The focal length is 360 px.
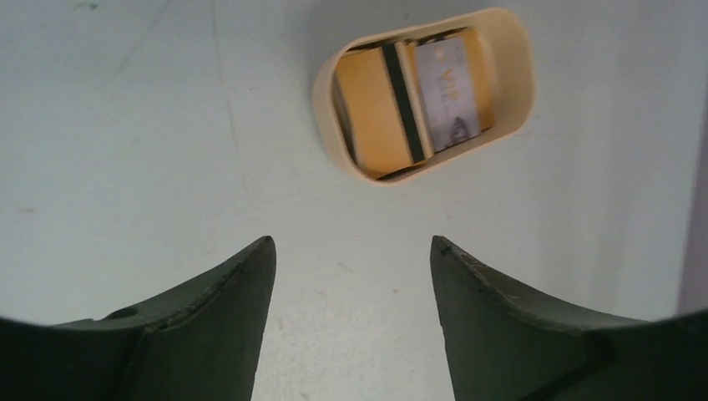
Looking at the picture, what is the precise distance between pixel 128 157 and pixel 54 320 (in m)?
0.11

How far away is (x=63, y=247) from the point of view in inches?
8.44

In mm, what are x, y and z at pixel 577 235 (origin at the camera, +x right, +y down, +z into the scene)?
(265, 40, 427)

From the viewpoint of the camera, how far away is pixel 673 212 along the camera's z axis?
517 mm

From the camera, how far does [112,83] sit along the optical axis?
0.704 feet

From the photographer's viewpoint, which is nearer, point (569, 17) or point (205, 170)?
point (205, 170)

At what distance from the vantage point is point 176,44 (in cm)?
22.7

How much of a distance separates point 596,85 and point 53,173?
0.51 meters

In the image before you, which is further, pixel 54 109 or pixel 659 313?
pixel 659 313

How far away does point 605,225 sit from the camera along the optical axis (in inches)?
17.72

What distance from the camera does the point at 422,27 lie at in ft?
0.83

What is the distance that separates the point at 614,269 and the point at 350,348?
383mm

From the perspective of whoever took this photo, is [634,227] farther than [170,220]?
Yes

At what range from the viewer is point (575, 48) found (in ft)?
1.26

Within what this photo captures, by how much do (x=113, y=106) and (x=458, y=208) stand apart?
283mm

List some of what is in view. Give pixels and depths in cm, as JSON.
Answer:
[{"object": "tray", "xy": [519, 75], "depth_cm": 31.0}]

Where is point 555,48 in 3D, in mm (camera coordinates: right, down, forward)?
(209, -161, 371)

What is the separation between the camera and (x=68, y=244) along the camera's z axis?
21.5 centimetres
